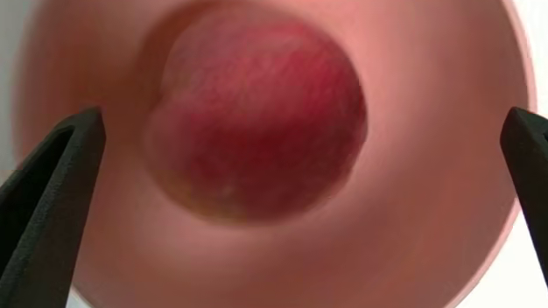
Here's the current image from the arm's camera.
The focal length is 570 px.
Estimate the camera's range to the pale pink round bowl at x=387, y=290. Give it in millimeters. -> 188
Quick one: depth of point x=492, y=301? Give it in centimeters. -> 26.0
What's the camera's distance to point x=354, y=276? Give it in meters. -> 0.197
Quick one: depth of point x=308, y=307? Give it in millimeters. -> 190
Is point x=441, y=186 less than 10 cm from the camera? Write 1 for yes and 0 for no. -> 0
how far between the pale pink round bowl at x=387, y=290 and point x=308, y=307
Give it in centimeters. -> 2.7
